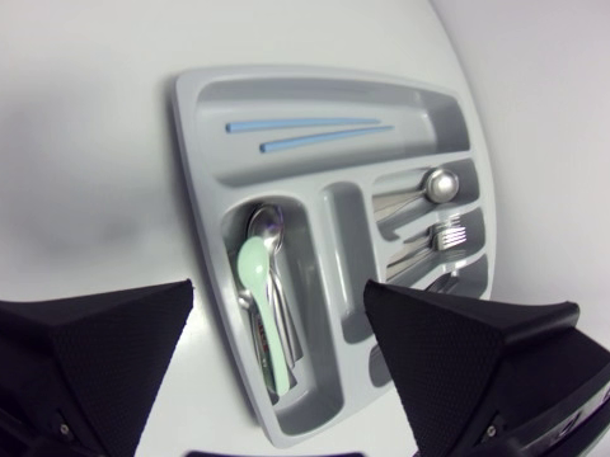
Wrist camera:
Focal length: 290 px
Operator: Camera distance of the spot at pixel <388, 117>? Roughly is fine. Reply in plain English.
Robot: 31 centimetres or so.
Operator: does the mint spoon @ <257, 298> sit closer to the lens than the spot at pixel <463, 165> does
Answer yes or no.
Robot: yes
Operator: whats closer to the camera the tray @ <186, 141> or the spot at pixel <245, 311>
Reply in plain English.
Robot: That would be the tray @ <186, 141>.
Operator: From the camera's point of view, is the spot at pixel <238, 139> more than 25 centimetres away? Answer yes or no.
Robot: no
